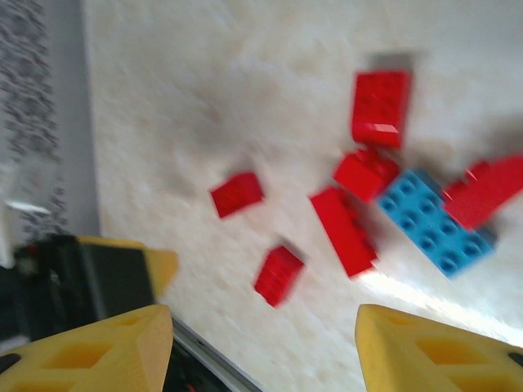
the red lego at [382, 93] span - 5 cm
